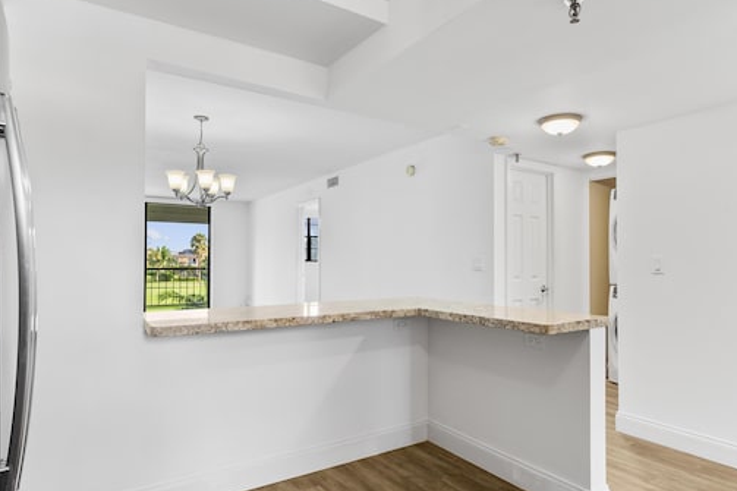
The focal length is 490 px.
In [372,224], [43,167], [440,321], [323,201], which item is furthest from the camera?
[323,201]

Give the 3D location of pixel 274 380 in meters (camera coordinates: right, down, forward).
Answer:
(-0.51, 0.73, 2.72)

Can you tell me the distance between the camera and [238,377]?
2.61 meters

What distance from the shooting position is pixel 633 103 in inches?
121

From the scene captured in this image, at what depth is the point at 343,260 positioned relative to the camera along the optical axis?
246 inches

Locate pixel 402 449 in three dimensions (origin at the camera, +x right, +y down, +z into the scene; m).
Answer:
(0.22, 1.28, 3.17)

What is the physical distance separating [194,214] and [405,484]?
8.34m

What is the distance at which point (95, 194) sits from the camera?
222 centimetres

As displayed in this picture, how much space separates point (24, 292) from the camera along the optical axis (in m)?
1.01

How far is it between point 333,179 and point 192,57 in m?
4.08

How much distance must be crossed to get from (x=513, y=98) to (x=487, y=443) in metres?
2.06

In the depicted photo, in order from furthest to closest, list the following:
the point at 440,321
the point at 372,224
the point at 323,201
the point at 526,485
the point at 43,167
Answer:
the point at 323,201
the point at 372,224
the point at 440,321
the point at 526,485
the point at 43,167

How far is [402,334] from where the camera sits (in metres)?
3.23

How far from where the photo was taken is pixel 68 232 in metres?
2.17

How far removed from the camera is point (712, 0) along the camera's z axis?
177cm

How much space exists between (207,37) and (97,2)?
51cm

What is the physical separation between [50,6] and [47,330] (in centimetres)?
139

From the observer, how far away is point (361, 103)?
305 cm

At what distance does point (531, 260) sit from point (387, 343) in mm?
2302

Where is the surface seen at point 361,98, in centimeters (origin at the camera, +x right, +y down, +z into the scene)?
(-4, -89, 296)

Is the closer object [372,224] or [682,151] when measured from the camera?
[682,151]

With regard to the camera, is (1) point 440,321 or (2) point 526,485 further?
(1) point 440,321
